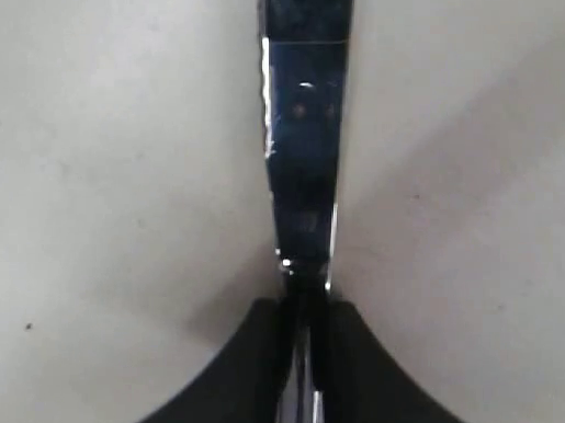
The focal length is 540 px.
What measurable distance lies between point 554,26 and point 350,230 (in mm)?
55

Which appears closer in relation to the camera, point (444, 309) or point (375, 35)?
point (375, 35)

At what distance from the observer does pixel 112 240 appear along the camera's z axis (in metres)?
0.121

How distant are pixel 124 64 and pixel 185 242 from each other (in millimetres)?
39

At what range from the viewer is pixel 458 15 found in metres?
0.099

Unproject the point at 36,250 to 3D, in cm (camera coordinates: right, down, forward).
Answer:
(-5.5, 0.9, 12.3)

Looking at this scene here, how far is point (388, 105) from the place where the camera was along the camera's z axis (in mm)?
106

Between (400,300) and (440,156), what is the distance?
0.112 feet

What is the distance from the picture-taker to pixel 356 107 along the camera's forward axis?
107 millimetres

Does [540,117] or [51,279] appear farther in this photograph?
[51,279]

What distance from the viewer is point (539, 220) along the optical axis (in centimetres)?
11.3

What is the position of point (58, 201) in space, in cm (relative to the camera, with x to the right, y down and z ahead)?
(-4.8, -0.2, 11.8)

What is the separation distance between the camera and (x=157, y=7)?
0.102 metres

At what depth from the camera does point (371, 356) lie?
9.1cm

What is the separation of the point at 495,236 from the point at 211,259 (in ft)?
0.202

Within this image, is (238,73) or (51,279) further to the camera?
(51,279)

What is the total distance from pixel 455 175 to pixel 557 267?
3.1 cm

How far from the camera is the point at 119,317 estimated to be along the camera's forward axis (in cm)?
12.8

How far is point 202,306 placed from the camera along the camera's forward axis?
126 mm

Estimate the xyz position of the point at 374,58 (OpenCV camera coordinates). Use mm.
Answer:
(18, -29, 103)

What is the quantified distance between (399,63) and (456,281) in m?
0.049
